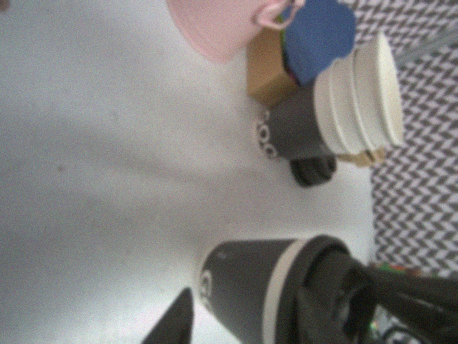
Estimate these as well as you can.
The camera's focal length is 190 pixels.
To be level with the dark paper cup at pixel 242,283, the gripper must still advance 2.4cm.
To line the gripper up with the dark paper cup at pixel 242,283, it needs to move 0.4cm to the right.
